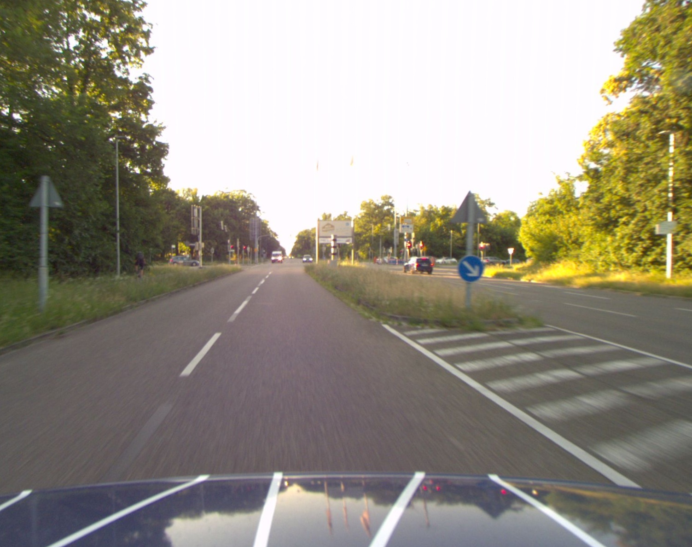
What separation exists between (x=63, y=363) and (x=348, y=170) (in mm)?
34091

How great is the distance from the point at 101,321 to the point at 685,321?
15.8 metres

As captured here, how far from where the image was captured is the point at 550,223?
47.4m

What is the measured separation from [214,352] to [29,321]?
178 inches

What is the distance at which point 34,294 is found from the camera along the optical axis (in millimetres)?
8454

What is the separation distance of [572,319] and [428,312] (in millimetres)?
4920

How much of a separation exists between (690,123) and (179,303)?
1280 inches

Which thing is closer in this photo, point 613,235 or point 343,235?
point 613,235

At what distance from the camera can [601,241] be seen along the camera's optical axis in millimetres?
36568

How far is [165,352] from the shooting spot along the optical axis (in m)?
7.04

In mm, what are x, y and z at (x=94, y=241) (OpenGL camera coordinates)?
(-14324, 1776, -21527)

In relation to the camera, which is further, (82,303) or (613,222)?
(613,222)

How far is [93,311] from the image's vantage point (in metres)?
10.5

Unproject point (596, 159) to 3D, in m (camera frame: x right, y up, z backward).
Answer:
(17.19, 8.20, -33.10)

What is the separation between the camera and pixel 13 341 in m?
6.80

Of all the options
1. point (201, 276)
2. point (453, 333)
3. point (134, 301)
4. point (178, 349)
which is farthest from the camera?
point (201, 276)

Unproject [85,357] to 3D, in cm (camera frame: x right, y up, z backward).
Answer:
(-459, -146, -667)

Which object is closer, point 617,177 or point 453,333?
point 453,333

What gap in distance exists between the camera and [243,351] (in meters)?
7.15

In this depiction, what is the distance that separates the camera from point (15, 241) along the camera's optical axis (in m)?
13.3

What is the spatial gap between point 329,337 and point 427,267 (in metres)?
28.9

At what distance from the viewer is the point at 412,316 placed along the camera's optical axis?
989 centimetres

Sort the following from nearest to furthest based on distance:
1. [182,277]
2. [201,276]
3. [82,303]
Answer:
1. [82,303]
2. [182,277]
3. [201,276]
